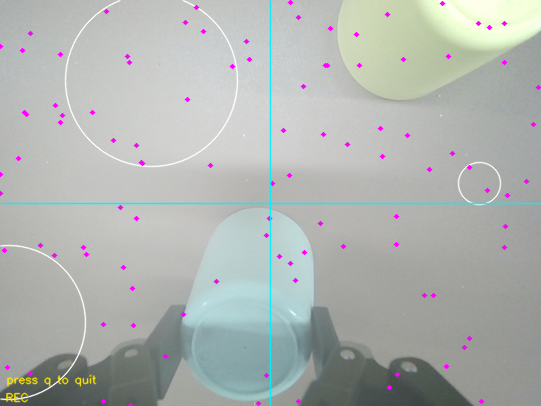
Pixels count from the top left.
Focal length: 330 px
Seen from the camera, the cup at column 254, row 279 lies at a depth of 5.1in.
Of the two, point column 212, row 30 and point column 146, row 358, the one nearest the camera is point column 146, row 358.
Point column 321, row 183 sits 7.9in from the camera.
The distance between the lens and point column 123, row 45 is 7.3in.
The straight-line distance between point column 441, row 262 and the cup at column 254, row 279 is 5.6in.
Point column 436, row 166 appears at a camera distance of 7.8in.
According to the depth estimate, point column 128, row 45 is 7.3in from the camera.
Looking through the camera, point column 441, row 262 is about 8.3in away.
